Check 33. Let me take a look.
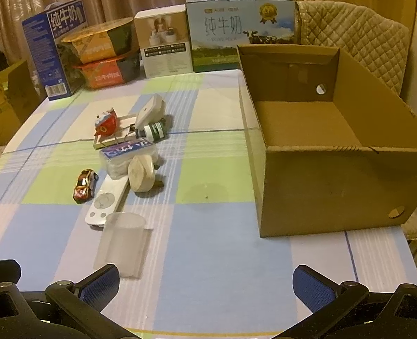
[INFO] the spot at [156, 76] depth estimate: 69.5 cm
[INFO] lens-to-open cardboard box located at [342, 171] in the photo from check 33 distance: 22.9 cm
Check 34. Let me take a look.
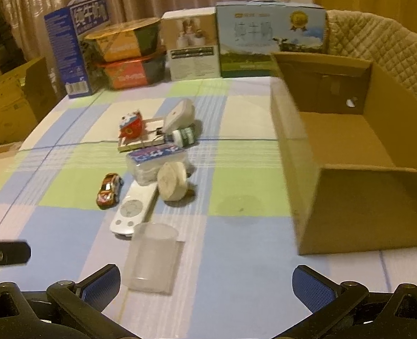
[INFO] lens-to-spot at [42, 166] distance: 46.9 cm
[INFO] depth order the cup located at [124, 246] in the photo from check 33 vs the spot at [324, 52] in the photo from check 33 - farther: the spot at [324, 52] in the photo from check 33
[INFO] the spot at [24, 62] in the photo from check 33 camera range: 107.7 cm
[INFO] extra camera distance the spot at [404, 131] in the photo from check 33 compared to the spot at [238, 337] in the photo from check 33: 6.1 cm
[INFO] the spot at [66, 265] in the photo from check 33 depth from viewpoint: 29.0 cm
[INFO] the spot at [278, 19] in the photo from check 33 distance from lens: 59.0 cm
